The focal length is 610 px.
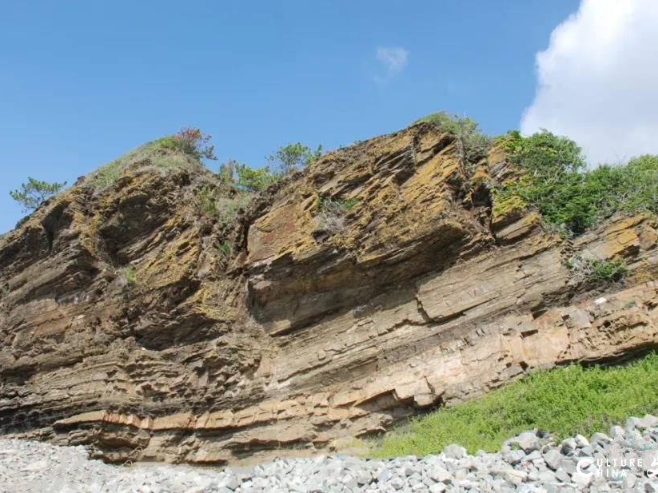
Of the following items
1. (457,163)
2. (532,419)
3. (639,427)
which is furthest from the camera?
(457,163)

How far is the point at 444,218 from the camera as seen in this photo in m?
12.7

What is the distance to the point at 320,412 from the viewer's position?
12546mm

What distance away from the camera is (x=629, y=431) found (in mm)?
8017

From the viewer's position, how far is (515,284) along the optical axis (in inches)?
471

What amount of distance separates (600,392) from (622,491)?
10.3 ft

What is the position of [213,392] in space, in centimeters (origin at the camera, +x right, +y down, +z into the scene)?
(-270, 342, 1419)

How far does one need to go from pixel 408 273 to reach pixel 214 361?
5.07 metres

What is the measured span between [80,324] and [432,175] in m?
10.1

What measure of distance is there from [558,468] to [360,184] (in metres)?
8.61

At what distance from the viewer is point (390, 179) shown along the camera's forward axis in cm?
1418

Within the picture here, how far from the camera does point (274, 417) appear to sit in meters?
13.0

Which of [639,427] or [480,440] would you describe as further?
[480,440]

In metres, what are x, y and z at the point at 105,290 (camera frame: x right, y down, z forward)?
(-6.15, 1.21, 16.64)

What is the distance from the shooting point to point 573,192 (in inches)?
513

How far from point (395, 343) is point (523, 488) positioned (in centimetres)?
558

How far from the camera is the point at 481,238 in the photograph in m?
12.7

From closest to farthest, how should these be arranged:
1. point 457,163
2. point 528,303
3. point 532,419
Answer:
point 532,419
point 528,303
point 457,163

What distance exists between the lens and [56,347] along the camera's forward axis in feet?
53.5

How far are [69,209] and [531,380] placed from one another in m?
13.7

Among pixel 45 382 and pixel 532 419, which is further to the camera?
pixel 45 382

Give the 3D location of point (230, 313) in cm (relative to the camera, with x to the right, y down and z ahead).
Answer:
(-247, 169, 1522)
